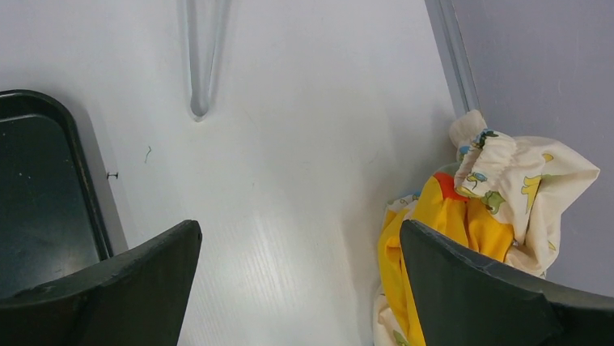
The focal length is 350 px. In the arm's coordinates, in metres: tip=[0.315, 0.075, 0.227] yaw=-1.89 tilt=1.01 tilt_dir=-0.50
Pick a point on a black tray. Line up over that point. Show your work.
Black tray: pixel (34, 236)
Where the gripper would land: (243, 222)
Error right in the image ≈ -0.185 m
Error up in the image ≈ -0.013 m
Image right, in the arm's axes = (cos(yaw), sin(yaw)) = (cos(-1.89), sin(-1.89)) = (-0.314, -0.949)
Image up, in the arm's axes = (-sin(yaw), cos(yaw)) = (0.949, -0.314)
Move = error right * image right + error up * image up = -0.185 * (-0.314, -0.949) + (-0.013) * (0.949, -0.314) = (0.046, 0.180) m
Target = tip + move = (0.315, 0.075) + (0.046, 0.180) = (0.361, 0.255) m
Length of the move = sqrt(0.046^2 + 0.180^2) = 0.186 m
Lined up before the move (within 0.02 m)? 0.186 >= 0.02, so no
